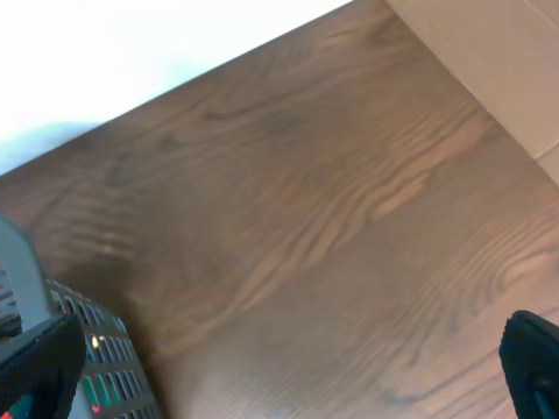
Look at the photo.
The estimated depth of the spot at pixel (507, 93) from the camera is 0.566 m.
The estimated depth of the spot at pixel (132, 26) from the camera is 0.473 m.
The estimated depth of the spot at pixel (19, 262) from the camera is 0.240 m.
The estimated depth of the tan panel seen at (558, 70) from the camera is 0.487 m.
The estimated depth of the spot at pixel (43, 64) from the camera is 0.452 m.
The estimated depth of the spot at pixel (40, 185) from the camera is 0.563 m.
